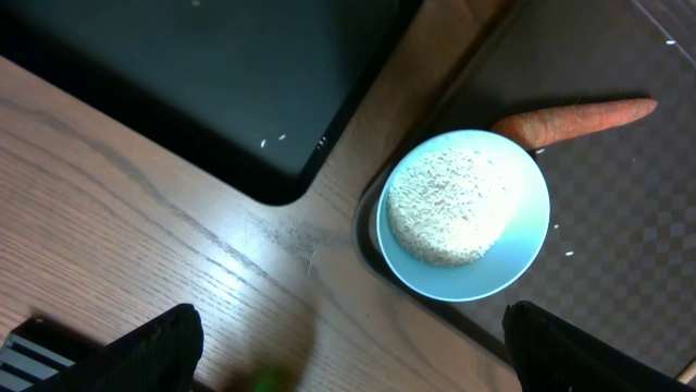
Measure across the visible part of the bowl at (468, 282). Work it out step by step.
Actual size ≈ 12.0 cm
Edge pixels: (383, 255), (542, 175)
Size in pixels = √((542 − 383)² + (255 − 175)²) = 178 px
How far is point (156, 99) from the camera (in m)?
0.26
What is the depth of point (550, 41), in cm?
26.4
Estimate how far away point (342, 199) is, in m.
0.28
